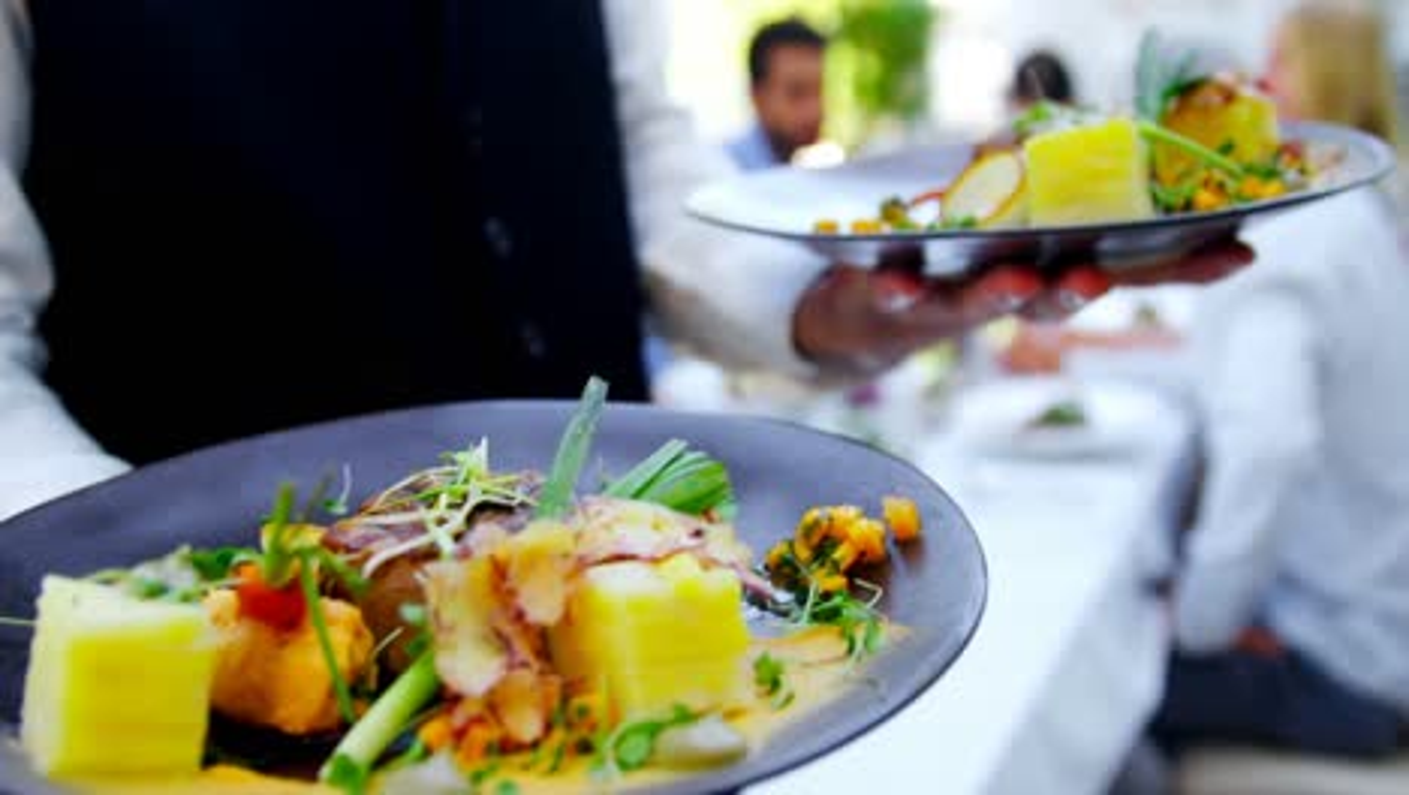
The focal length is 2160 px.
> Tell me how long the plate of food @ (1067,185) is, end to end. Measure in millimeters. A rough figure will do. Write numbers in words.
Two hundred seventy-four millimetres
> Give me the width of the yellow polenta cube @ (115,685), please. Measure in millimeters. A rough figure will do. Write numbers in words.
Fifty-four millimetres
> Quick one: depth of the plate of food @ (1067,185)? Measure in millimeters. A rough figure will do. Write numbers in words.
Eight hundred fourteen millimetres
> Camera distance of the yellow polenta cube @ (115,685)? Measure in millimeters. A rough figure will do. Write numbers in words.
Five hundred twenty-six millimetres
> Calculate the distance from the yellow polenta cube @ (115,685) to the plate of food @ (1067,185). Measure in millimeters. A rough figure will do. Write numbers in words.
Four hundred twenty-eight millimetres
